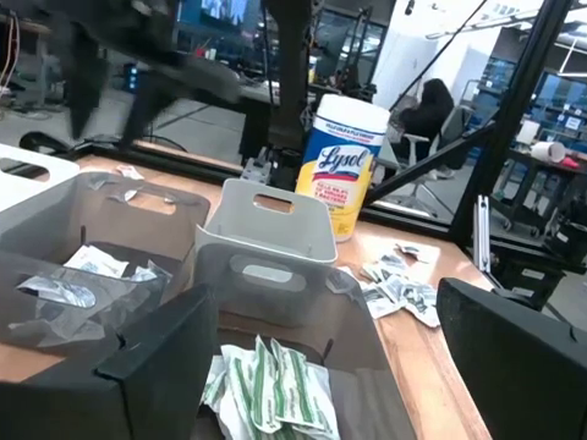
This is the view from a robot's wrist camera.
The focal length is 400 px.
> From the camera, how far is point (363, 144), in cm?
57.3
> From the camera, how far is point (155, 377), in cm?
6.9
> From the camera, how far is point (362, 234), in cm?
69.7
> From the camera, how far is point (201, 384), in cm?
9.2
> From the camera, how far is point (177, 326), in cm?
7.8
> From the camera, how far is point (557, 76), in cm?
444.0
